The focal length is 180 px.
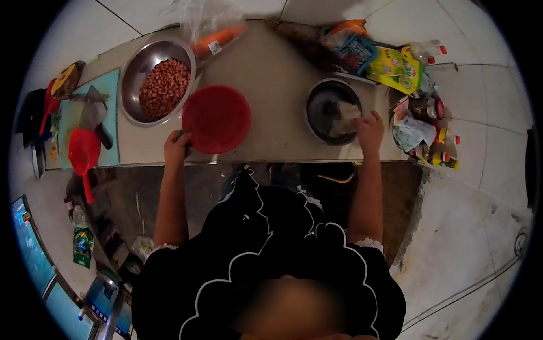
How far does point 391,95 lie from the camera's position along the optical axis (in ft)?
1.80

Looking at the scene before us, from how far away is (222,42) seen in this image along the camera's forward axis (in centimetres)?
39.4

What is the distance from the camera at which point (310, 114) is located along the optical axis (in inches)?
21.03

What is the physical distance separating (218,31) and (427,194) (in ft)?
3.47

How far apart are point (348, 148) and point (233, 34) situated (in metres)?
0.54

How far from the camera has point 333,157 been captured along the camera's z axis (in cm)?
58.1

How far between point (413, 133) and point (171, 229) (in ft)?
2.73

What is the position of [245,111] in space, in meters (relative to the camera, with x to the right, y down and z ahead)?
(-0.069, -0.145, 0.417)

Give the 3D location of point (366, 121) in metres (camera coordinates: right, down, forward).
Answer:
(0.242, -0.126, 0.394)

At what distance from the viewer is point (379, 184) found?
365 millimetres

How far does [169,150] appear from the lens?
1.194 ft

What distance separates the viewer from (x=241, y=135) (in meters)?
0.46

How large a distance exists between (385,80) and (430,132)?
270 millimetres

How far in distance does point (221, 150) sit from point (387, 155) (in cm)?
67.6

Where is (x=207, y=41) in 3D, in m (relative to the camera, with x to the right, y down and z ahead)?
(-0.182, -0.353, 0.360)

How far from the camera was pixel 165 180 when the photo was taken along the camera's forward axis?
1.141ft

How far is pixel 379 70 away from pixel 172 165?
69.7 centimetres

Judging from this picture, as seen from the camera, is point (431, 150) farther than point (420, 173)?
No

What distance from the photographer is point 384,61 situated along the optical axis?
43.5 cm
